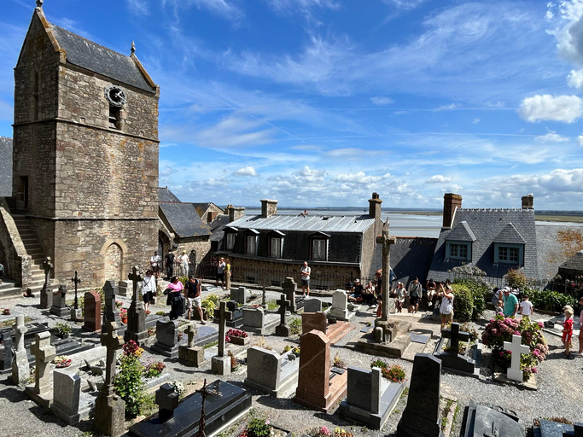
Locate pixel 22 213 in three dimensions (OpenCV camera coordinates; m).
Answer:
(-14.22, -0.24, 18.53)

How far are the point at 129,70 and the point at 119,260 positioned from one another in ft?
37.2

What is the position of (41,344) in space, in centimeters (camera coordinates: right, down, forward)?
(-529, 266, 742)

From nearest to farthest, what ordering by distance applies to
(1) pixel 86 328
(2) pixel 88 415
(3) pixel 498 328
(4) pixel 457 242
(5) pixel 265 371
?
1. (2) pixel 88 415
2. (5) pixel 265 371
3. (3) pixel 498 328
4. (1) pixel 86 328
5. (4) pixel 457 242

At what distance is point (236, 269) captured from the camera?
1054 inches

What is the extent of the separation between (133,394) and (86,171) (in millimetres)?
14807

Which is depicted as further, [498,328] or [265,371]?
[498,328]

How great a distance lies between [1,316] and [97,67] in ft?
43.3

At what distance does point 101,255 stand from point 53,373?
12951 millimetres

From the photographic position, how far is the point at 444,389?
29.2 feet

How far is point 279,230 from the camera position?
2566 centimetres

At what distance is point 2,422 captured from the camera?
6791mm

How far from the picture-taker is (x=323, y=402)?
303 inches

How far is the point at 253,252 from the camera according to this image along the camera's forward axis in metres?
26.3

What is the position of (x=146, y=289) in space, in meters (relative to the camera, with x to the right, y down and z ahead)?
(-5.89, 2.90, 14.37)

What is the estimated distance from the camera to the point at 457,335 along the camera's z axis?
10.1 meters

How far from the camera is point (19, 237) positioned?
1720cm

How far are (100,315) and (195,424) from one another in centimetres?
756

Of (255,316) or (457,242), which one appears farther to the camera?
(457,242)

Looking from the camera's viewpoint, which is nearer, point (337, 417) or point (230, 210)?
point (337, 417)

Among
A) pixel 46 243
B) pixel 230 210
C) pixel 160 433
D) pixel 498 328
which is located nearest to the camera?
pixel 160 433

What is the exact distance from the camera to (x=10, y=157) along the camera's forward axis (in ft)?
81.2

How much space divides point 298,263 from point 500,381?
51.7ft
